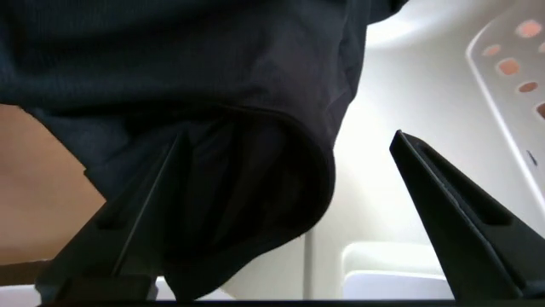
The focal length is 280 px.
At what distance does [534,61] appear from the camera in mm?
229

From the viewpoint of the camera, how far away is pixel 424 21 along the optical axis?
0.305 m

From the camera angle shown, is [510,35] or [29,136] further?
[29,136]

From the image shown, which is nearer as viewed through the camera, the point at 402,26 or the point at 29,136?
the point at 402,26

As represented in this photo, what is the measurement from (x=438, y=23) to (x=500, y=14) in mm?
53

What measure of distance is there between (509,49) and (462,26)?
5.8 centimetres

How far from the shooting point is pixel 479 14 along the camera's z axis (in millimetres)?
279

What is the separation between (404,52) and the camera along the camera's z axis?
12.50 inches

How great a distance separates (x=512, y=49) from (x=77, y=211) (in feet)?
3.200

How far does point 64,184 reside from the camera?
0.708 meters

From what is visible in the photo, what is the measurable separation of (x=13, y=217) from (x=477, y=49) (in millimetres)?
1227

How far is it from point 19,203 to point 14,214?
0.083 meters

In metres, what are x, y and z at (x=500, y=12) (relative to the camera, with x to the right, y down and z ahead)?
(0.226, -0.137, 0.266)

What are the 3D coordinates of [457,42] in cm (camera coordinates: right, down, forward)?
(20.1, -11.8, 29.1)

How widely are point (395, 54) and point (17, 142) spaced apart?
2.581 feet

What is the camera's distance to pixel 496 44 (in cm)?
26.0

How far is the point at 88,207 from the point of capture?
0.763 meters

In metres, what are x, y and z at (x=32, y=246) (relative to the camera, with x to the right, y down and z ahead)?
(-0.863, 0.343, 0.992)

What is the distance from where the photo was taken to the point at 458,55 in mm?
287

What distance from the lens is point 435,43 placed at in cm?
30.3
